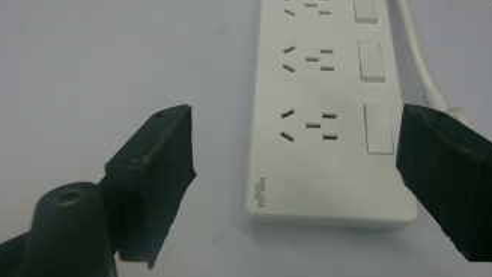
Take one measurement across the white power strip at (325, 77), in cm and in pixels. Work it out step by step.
Actual span: about 8.3 cm
Edges: (256, 75), (397, 81)
Span in pixels = sqrt((397 - 256)^2 + (81 - 75)^2) = 141 px
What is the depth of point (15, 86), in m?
0.227
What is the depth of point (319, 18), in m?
0.216
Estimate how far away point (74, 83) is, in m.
0.227
